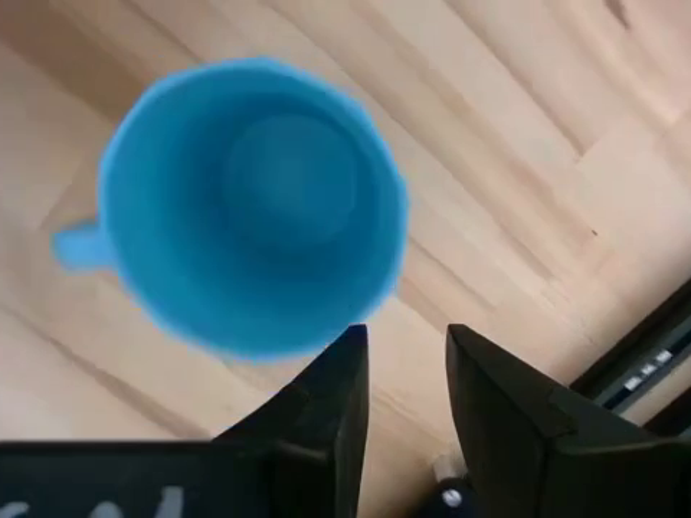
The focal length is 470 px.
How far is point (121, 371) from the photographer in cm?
25.9

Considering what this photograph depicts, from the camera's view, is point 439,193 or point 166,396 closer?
point 439,193

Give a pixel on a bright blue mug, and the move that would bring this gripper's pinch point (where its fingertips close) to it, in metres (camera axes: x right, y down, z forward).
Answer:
(254, 202), offset (-0.060, -0.047, 0.123)

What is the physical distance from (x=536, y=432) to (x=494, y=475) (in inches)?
0.78

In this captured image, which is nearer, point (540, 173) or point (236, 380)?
point (540, 173)

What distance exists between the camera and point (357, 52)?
21.2cm

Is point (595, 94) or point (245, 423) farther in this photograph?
point (595, 94)

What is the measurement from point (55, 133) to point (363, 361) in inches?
8.32

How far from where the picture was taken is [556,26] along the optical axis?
208 mm

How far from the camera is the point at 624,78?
21.4 cm

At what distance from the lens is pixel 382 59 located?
21.3 centimetres

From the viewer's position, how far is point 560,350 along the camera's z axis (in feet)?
0.832

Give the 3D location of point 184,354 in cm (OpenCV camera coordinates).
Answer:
(-8.6, 5.2, 25.6)

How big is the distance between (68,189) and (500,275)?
0.720ft

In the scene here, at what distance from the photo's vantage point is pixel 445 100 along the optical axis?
217mm

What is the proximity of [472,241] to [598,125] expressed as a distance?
0.081m

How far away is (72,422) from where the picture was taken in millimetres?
268

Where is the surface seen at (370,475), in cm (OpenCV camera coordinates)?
(1.5, 13.0, 27.8)
